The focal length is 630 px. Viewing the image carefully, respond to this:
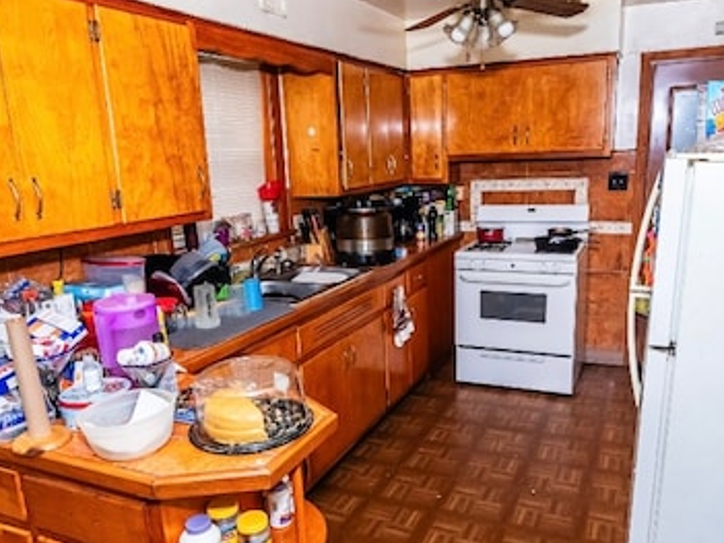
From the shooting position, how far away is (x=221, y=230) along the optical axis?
3.00 metres

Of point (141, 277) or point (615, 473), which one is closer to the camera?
point (141, 277)

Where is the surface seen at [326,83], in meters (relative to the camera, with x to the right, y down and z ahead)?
(-0.18, -1.00, 3.48)

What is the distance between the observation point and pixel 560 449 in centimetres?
319

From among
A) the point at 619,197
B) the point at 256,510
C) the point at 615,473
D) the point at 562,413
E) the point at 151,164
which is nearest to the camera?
the point at 256,510

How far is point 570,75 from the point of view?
3.98 meters

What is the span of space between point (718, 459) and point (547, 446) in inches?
65.6

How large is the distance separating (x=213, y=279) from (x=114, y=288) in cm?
41

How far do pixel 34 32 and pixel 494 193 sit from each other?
3277mm

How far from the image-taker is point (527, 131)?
4147mm

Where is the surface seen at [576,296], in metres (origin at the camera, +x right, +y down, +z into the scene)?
(1.31, 0.16, 3.78)

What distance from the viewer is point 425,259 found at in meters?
3.98

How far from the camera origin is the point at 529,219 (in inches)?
177

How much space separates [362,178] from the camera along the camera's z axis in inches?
147

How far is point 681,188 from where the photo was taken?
1.59 m

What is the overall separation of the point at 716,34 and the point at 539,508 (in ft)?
10.2

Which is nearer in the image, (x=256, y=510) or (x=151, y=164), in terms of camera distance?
(x=256, y=510)

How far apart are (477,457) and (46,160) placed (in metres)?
2.33

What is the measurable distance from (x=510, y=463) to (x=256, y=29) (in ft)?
7.75

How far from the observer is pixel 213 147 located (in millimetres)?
3057

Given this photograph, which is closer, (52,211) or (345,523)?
(52,211)

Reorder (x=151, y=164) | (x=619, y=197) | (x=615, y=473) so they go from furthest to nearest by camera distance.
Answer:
(x=619, y=197) > (x=615, y=473) > (x=151, y=164)

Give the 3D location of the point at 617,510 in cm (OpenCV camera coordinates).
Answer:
(111, 104, 262)
